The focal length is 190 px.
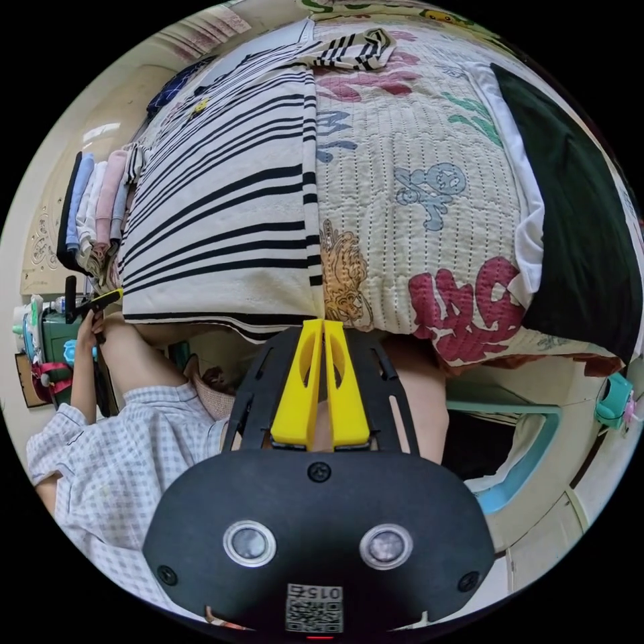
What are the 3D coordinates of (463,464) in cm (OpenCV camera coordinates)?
(42.4, 41.3, 38.2)

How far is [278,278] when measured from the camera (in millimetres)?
214

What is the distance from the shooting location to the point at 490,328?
0.571 feet

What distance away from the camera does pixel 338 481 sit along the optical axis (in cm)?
4.2

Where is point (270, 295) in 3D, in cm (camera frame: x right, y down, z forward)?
(-6.3, -3.9, 22.1)

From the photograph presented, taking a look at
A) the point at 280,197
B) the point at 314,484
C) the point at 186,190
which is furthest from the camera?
the point at 186,190

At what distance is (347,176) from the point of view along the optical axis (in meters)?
0.179

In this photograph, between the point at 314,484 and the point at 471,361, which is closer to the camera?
the point at 314,484

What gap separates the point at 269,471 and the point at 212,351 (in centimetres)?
126.0

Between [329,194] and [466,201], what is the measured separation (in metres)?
0.159

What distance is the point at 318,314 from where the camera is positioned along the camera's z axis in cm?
22.1

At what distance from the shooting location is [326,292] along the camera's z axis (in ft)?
0.715

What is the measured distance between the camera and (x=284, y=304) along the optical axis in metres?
0.223

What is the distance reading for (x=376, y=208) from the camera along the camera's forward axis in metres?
0.178

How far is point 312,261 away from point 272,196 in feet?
0.348

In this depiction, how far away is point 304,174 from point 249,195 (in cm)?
8.2

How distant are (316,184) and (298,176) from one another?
27 millimetres

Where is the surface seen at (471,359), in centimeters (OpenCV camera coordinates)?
(21.1, 4.6, 21.7)

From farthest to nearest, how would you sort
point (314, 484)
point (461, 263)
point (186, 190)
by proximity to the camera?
point (186, 190) → point (461, 263) → point (314, 484)

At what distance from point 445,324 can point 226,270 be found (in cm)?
28.8

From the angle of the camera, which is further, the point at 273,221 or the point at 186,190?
the point at 186,190

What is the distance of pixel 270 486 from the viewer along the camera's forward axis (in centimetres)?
4.1

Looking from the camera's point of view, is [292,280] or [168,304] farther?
[168,304]
